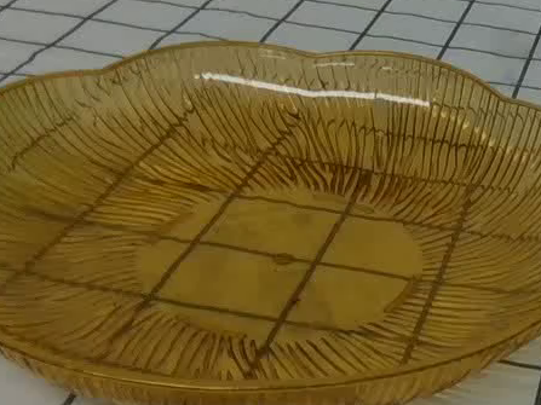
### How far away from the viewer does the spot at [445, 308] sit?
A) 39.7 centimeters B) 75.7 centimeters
A

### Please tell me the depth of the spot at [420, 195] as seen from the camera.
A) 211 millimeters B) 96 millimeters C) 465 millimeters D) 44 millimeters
C

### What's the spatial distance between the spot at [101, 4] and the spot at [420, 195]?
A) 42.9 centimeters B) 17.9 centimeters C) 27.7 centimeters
C

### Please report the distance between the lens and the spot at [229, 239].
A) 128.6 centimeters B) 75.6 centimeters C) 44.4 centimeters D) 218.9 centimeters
C

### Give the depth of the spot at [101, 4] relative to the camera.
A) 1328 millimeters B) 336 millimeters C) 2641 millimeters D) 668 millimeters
D

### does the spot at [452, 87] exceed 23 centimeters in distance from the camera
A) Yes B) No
A

